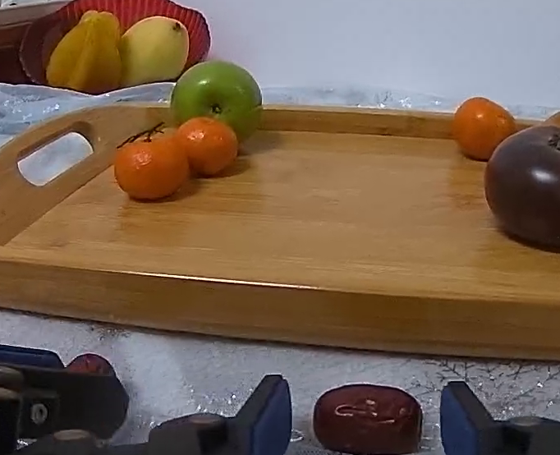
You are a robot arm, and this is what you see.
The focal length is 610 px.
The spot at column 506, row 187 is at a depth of 251 mm.
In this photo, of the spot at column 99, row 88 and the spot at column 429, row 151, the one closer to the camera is the spot at column 429, row 151.
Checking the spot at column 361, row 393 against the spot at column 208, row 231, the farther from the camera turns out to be the spot at column 208, row 231.
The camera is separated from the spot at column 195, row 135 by 338 mm.
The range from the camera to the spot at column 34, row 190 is 313 mm.
